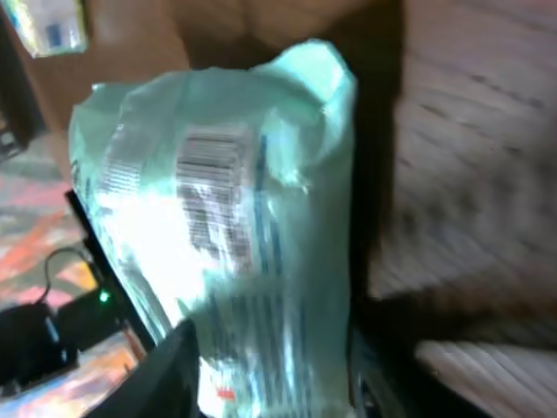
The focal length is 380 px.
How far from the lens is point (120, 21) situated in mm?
131

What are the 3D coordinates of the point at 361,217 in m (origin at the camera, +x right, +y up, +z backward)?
(0.017, -0.002, -0.078)

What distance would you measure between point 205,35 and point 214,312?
0.219ft

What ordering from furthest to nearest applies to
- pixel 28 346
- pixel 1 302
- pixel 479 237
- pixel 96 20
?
pixel 1 302 > pixel 28 346 > pixel 96 20 > pixel 479 237

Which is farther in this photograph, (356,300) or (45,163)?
(45,163)

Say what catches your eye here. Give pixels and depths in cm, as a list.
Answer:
- barcode (214, 187): 7.1 cm

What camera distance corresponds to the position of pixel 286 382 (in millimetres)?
88

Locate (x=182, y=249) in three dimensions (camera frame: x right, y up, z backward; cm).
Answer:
(-2.0, -0.8, -7.9)

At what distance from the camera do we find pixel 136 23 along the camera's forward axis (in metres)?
0.12

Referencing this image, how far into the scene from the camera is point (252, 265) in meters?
0.07

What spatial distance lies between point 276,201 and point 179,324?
39mm

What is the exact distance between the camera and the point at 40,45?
156 mm

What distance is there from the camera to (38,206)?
93.2 cm

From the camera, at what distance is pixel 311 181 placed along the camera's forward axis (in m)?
0.07

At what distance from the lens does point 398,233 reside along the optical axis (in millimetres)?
70

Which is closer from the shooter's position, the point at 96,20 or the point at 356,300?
the point at 356,300

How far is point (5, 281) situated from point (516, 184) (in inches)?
49.10

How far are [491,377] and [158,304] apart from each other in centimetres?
7.5
